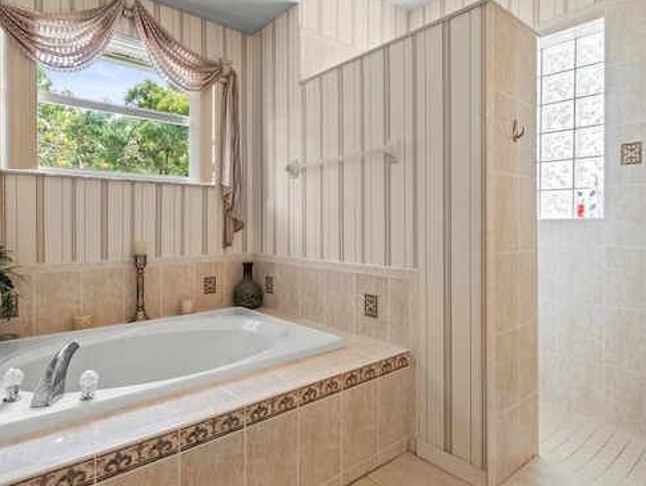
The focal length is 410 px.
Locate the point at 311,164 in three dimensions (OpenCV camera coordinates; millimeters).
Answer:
(-78, -470, 2425)

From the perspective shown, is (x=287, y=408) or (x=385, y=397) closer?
(x=287, y=408)

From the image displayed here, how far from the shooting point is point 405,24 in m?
3.16

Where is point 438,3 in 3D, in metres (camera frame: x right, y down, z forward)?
(0.84, -1.75, 3.00)

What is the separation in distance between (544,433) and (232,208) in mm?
2221

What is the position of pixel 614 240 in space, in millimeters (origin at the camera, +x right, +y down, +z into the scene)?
(1558, -19, 2315)

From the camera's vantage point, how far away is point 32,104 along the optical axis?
2.00 metres

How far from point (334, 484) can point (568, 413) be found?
163 centimetres

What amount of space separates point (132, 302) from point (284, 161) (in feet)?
4.17

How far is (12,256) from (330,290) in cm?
166

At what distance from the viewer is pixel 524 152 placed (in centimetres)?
187

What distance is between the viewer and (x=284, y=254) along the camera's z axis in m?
2.67

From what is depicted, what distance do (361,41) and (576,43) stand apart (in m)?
1.29

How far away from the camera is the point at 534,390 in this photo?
196 cm

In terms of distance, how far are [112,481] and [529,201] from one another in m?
1.89

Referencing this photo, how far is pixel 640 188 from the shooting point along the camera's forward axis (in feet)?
7.25

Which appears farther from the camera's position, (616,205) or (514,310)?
(616,205)

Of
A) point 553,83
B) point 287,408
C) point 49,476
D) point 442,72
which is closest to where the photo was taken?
point 49,476

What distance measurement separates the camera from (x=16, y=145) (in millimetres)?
1953

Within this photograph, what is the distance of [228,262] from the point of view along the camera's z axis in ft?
9.23

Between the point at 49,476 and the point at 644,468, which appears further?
the point at 644,468

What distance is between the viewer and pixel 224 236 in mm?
2774

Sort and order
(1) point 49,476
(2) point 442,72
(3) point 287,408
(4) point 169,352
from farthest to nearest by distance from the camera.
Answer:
(4) point 169,352 > (2) point 442,72 > (3) point 287,408 > (1) point 49,476
